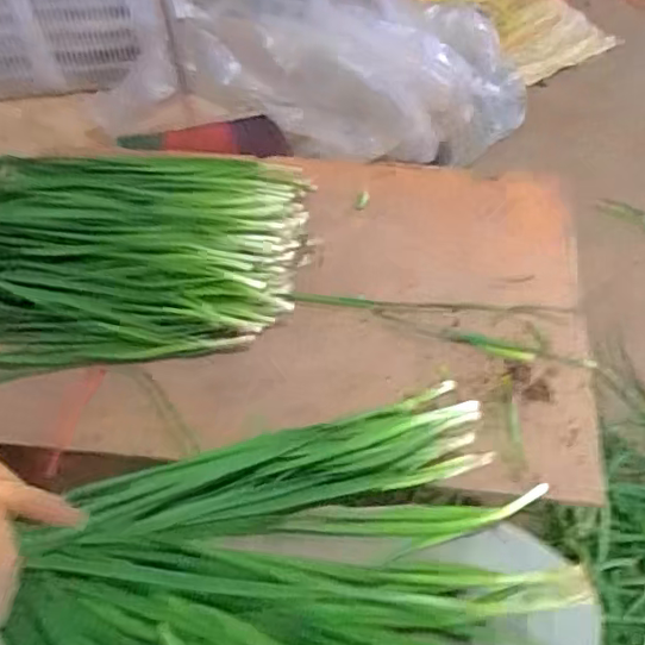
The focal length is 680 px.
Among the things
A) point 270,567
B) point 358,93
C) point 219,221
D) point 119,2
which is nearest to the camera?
point 270,567

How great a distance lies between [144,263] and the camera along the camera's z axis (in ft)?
2.043

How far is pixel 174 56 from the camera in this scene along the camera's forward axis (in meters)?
1.215

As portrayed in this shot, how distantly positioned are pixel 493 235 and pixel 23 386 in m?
0.456

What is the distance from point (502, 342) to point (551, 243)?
14.4 centimetres

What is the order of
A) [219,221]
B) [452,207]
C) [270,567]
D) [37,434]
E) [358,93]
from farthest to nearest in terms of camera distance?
[358,93] > [452,207] > [219,221] > [37,434] > [270,567]

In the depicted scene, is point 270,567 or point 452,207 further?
point 452,207

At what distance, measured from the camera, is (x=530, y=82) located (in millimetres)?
1521

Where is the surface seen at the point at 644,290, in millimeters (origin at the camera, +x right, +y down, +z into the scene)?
(527, -51, 1071)

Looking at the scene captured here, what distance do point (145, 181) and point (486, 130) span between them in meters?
0.790

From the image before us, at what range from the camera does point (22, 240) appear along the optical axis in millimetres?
652

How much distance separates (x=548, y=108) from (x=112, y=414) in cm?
126.6

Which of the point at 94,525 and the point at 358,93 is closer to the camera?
the point at 94,525

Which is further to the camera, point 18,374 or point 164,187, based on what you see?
point 164,187

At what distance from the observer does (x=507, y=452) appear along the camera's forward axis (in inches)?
20.98

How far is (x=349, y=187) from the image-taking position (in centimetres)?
75.4

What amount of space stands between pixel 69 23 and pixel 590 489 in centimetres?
129.6

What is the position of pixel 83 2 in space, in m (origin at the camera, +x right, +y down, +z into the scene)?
(-0.452, -0.611, 1.311)

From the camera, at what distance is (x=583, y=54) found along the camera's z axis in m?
1.524

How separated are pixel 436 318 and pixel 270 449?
0.223 metres

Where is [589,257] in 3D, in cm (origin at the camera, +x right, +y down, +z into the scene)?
(45.5, -11.0, 111.9)

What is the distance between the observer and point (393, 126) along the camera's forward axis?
3.911 ft

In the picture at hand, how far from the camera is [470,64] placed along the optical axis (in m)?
1.244
